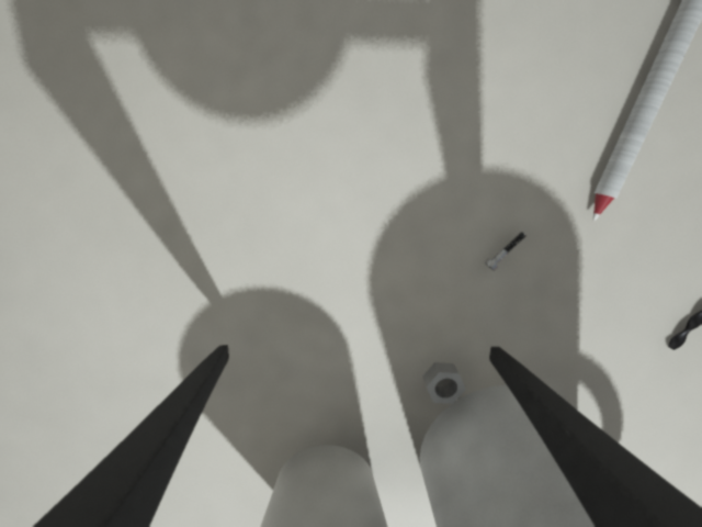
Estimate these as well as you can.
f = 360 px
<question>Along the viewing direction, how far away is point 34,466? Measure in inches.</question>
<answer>7.0in</answer>
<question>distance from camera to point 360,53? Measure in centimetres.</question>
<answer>13.2cm</answer>
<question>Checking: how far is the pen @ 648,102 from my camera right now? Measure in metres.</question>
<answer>0.134m</answer>
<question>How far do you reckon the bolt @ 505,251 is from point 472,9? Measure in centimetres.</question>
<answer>9.2cm</answer>
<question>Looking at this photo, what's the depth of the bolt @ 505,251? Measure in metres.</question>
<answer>0.152m</answer>
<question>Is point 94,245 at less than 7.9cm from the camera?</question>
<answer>no</answer>
